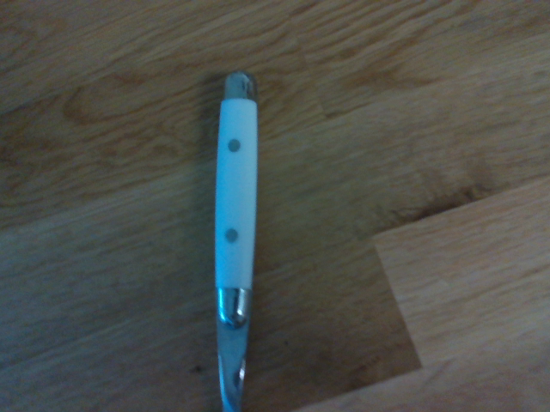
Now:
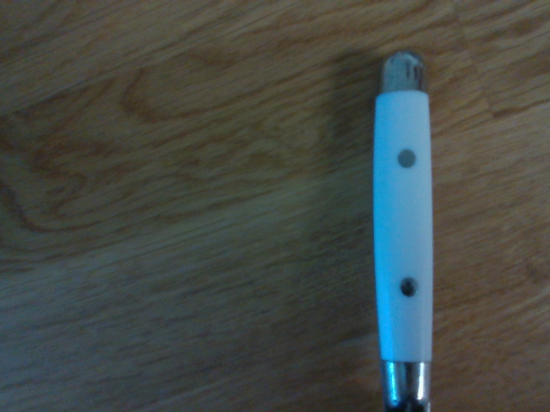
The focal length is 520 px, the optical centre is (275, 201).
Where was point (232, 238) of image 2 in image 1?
[138, 209]
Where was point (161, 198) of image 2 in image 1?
[88, 181]
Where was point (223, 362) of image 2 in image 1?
[127, 303]
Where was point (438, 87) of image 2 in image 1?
[287, 97]
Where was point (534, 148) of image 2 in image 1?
[358, 139]
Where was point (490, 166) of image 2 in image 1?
[326, 153]
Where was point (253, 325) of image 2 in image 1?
[151, 275]
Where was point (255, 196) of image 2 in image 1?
[156, 178]
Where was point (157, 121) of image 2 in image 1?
[87, 124]
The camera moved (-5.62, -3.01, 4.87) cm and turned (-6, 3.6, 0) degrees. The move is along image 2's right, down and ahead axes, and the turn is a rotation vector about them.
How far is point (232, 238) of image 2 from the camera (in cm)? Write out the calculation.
Match in image 1: (138, 209)
Lens distortion: small
With the camera's turn undone = (138, 209) rotated by (6, -3.6, 0) degrees = (102, 154)
Disparity in x = 102 − 232 = -130 px
Pixels from centre = 102 − 275 = -173 px
Depth = (focal length × move right − pixels from centre × move ahead) ÷ disparity = (520 × (-5.62) − (-173) × 4.87) ÷ (-130) = (-2922.4 − (-842.51)) ÷ (-130) = -2079.89 ÷ (-130) = 16.0 cm
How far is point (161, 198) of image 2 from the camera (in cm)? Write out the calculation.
Match in image 1: (88, 181)
Lens distortion: small
With the camera's turn undone = (88, 181) rotated by (6, -3.6, 0) degrees = (48, 125)
Disparity in x = 48 − 161 = -113 px
Pixels from centre = 48 − 275 = -227 px
Depth = (focal length × move right − pixels from centre × move ahead) ÷ disparity = (520 × (-5.62) − (-227) × 4.87) ÷ (-113) = (-2922.4 − (-1105.49)) ÷ (-113) = -1816.91 ÷ (-113) = 16.1 cm
